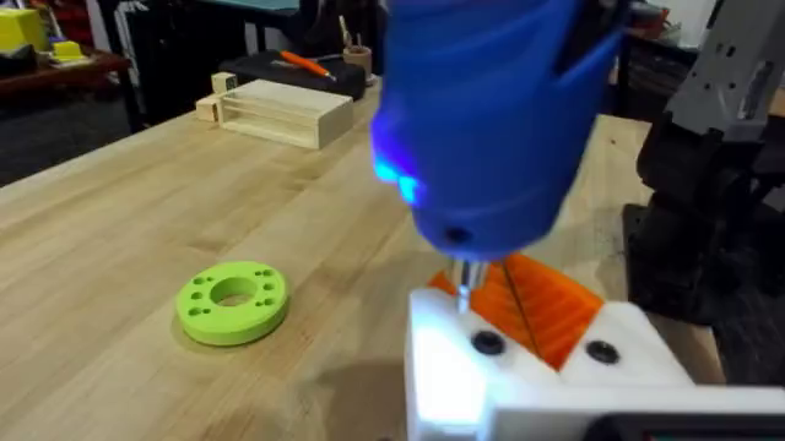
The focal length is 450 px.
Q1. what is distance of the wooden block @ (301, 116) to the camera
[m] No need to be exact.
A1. ~0.66 m

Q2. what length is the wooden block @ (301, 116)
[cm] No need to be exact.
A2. ~21 cm

